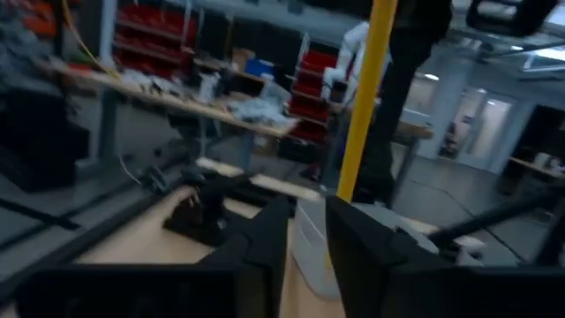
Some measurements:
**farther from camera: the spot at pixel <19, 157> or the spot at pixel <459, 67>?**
The spot at pixel <459, 67>

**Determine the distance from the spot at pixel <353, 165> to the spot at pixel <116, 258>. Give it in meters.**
0.35 metres

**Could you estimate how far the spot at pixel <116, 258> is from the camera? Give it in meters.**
0.35 metres

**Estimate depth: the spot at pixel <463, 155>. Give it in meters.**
4.99 metres

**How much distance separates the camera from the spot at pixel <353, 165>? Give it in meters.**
0.13 metres

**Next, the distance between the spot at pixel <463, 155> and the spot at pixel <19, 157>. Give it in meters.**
5.81 metres

